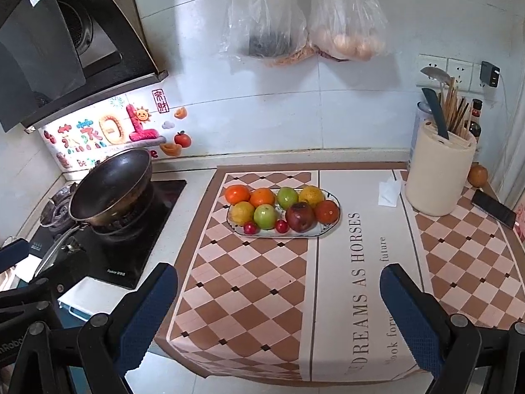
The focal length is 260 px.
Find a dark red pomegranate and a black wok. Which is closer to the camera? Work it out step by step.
Dark red pomegranate: pixel (301, 216), depth ≈ 55.5 cm
Black wok: pixel (110, 185), depth ≈ 72.5 cm
Depths: 55.5 < 72.5
Closer: dark red pomegranate
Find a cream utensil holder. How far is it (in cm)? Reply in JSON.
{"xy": [439, 173], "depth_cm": 49.5}
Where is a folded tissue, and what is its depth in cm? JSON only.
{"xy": [388, 192], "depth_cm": 62.6}
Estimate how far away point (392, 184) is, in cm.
63.6
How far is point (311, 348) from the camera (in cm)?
39.8
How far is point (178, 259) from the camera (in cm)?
58.3
